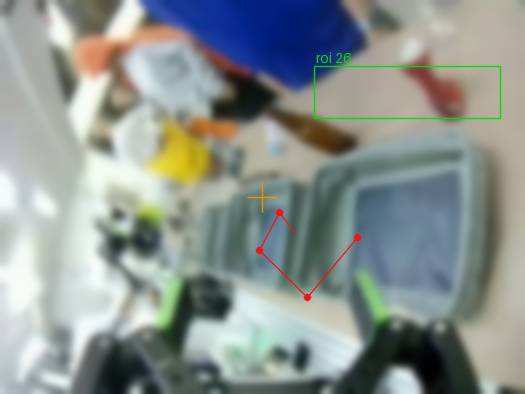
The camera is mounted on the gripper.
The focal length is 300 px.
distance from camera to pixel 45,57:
235.1 cm
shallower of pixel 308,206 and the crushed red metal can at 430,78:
The crushed red metal can at 430,78
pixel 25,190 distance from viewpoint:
287.7 cm
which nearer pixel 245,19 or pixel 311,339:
Pixel 245,19
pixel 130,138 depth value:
242.9 cm
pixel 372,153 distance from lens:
40.9 cm
